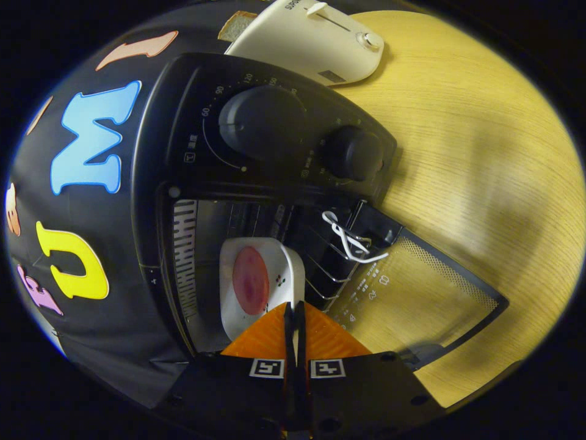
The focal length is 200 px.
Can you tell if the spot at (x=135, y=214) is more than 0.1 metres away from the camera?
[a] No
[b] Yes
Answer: a
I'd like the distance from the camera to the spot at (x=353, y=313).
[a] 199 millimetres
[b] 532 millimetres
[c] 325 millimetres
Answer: a
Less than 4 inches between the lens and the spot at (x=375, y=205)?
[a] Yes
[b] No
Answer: b
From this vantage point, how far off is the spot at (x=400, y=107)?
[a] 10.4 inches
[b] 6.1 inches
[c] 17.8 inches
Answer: b
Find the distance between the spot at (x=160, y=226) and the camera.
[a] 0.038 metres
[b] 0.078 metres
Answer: b
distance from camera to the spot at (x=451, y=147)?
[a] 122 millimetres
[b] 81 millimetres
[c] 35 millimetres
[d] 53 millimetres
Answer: a
